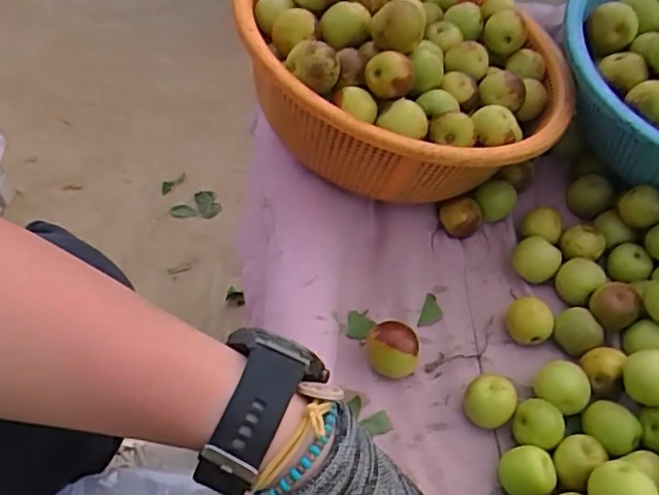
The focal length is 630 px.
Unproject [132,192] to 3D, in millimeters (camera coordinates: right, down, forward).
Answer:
(-330, -92, 1050)

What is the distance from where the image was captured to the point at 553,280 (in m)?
0.463

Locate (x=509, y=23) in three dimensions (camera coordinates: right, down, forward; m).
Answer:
(0.143, -0.178, 0.499)

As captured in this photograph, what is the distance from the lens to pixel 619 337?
434 mm

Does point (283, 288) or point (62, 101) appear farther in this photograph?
point (62, 101)

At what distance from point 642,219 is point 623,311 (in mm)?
81

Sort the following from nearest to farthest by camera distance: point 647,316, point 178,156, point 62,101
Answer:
1. point 647,316
2. point 178,156
3. point 62,101

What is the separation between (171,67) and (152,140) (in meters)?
0.199

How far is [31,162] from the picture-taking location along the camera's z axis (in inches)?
42.18

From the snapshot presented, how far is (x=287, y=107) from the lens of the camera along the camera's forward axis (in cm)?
41.9

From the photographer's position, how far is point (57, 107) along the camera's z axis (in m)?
1.161

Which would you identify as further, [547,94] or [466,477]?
[547,94]

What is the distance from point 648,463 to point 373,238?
240 mm

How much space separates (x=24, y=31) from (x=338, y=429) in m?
1.258

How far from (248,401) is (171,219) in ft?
2.632

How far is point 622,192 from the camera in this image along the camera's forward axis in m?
0.480

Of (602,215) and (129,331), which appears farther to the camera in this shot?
(602,215)

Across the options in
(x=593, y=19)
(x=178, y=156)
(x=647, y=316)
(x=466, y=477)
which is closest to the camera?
(x=466, y=477)

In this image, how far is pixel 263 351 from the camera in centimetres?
26.1

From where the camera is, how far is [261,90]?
44.6 cm

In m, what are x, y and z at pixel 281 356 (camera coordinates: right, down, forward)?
(-0.020, 0.045, 0.262)

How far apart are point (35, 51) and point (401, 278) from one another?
1.003 m

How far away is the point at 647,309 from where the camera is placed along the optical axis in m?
0.425
